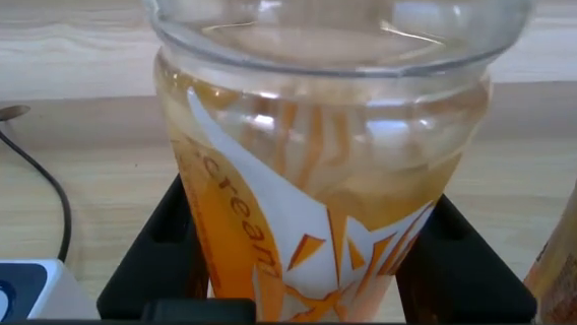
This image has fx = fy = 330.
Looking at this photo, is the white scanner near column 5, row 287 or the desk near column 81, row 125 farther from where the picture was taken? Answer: The desk is the more distant one.
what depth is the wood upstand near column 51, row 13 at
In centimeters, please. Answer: Looks like 38.6 centimeters.
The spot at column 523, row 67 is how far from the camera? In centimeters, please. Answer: About 42.3 centimeters.
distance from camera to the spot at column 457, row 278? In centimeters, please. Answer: About 7.1 centimeters.
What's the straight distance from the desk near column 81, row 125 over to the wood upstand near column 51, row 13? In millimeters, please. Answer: About 142 millimeters apart.
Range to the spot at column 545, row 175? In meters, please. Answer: It's 0.302 meters away.
